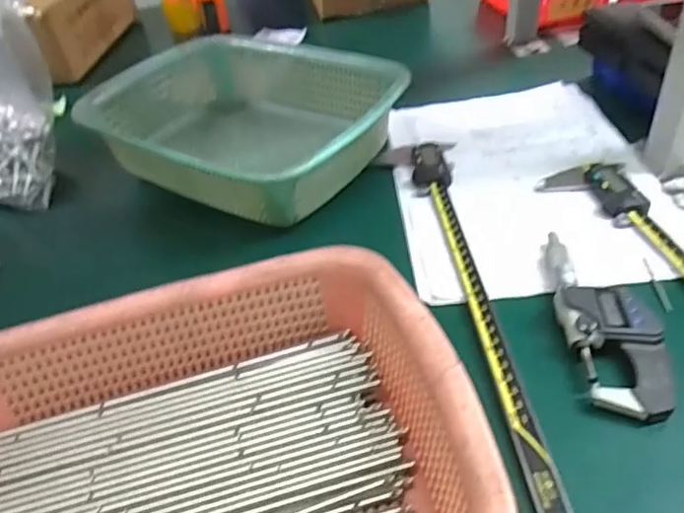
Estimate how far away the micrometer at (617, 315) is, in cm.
37.5
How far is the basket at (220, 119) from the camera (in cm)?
58.0
